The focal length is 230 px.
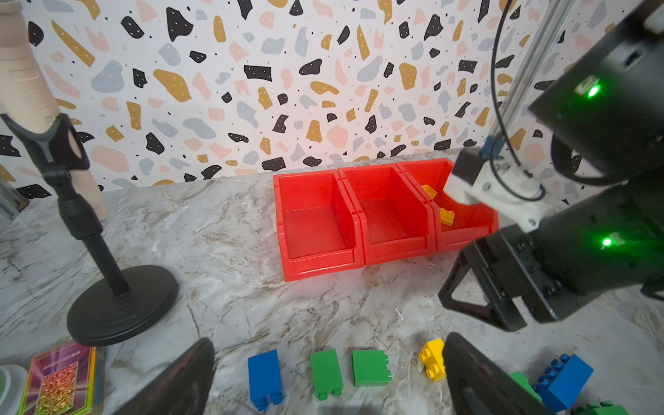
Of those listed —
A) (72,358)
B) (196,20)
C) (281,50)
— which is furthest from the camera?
(281,50)

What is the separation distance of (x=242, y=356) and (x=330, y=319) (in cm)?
11.7

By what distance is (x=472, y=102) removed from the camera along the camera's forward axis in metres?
0.638

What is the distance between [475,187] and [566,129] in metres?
0.088

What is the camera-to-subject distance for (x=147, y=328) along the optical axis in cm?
28.8

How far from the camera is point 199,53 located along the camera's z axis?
1.382 feet

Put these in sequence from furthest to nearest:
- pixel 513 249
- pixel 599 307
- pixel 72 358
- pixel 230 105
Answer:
pixel 230 105, pixel 599 307, pixel 72 358, pixel 513 249

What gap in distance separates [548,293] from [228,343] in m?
0.324

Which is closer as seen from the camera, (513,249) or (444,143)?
(513,249)

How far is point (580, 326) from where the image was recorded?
324mm

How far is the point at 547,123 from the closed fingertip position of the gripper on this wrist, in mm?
169

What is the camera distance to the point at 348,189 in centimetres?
39.4

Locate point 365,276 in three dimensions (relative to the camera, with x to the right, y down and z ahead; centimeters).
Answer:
(6.0, 8.5, 36.9)

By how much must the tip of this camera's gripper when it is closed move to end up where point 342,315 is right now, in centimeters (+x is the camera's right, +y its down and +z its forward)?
(2.1, 7.4, 23.0)

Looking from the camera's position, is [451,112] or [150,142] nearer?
[150,142]

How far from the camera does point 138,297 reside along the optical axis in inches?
11.86

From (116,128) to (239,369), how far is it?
0.490 meters

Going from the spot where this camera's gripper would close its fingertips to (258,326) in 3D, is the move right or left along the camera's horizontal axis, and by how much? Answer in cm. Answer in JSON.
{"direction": "left", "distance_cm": 9.1}

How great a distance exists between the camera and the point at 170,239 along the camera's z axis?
0.412 meters

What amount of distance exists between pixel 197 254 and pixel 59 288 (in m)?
0.187

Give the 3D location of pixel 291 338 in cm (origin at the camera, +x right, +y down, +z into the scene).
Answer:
(-4.7, 14.4, 30.2)

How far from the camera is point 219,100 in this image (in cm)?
47.6

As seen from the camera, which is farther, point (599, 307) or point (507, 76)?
point (507, 76)

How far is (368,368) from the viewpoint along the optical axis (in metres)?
0.266

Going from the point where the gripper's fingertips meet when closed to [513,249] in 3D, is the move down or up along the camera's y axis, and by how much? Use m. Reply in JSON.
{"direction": "up", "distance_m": 0.031}

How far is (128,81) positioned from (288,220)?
369 millimetres

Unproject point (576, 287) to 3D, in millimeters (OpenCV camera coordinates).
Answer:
(173, 44, 161)
